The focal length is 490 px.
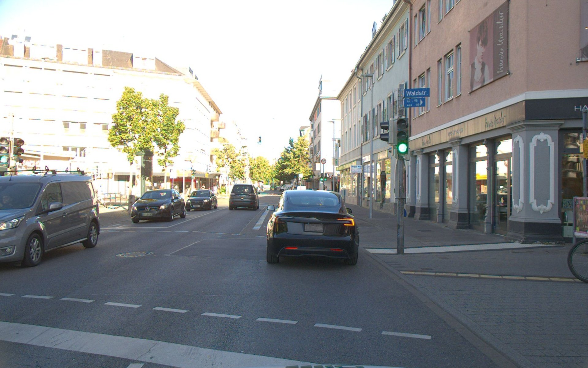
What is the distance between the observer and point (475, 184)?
1833cm

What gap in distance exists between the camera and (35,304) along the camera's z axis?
664 cm

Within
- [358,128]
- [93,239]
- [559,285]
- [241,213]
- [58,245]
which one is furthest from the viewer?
[358,128]

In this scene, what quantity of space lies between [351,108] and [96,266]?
41072 mm

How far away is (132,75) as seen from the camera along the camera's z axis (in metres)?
68.1

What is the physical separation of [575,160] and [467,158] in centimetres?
958

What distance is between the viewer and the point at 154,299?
6880mm

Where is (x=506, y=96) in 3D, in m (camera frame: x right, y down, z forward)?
(6.27, -2.42, 14.92)

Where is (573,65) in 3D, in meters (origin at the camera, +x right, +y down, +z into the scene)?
(7.37, -2.96, 13.28)

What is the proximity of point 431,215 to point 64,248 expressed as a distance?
16893 mm

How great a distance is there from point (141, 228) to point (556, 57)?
1574 cm

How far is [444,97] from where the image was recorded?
67.7 feet

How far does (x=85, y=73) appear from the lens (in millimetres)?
65624

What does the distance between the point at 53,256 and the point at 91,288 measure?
330cm

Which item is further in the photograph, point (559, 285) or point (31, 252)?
point (31, 252)

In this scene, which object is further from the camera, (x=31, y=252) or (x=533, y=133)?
(x=533, y=133)

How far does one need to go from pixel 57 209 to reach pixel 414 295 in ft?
26.8

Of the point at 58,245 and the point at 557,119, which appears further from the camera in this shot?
the point at 557,119

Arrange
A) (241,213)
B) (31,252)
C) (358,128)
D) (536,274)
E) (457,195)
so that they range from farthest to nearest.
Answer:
(358,128) > (241,213) > (457,195) > (31,252) > (536,274)

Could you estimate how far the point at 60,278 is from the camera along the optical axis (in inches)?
341

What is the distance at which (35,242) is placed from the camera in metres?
9.51

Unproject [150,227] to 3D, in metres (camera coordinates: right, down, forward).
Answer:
(-6.06, 1.79, 20.20)

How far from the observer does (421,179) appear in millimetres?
23698
